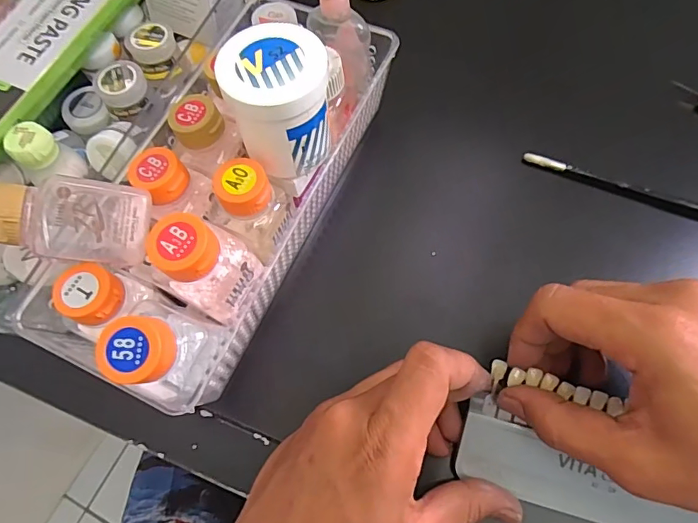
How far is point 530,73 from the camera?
0.485 metres

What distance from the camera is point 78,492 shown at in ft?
2.887

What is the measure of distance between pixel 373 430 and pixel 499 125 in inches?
15.94

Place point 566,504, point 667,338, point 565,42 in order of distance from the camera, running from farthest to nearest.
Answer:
point 565,42 → point 566,504 → point 667,338

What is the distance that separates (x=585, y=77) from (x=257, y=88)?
1.200 feet

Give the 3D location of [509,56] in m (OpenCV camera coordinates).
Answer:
(0.164, -0.210, 0.489)

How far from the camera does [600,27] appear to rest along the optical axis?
440 millimetres

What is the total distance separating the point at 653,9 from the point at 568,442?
1.335ft

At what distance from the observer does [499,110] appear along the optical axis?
0.508m

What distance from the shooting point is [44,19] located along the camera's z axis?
0.301 m

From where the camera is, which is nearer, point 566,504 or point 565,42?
point 566,504

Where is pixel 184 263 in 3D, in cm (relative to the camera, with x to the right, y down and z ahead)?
(-7.6, 0.1, 21.9)

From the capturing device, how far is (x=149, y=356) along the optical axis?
206 millimetres

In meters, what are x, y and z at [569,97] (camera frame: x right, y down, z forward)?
(0.217, -0.161, 0.470)

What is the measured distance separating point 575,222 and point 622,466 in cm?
34.3

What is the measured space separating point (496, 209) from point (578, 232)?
0.087m

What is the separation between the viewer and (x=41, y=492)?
2.687ft

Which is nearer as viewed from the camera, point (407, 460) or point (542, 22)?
point (407, 460)

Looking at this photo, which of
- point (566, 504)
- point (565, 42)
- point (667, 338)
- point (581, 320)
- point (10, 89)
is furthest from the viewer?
point (565, 42)

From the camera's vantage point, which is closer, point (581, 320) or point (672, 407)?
point (672, 407)

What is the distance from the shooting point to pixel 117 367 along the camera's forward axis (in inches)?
8.02

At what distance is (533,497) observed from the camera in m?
0.255
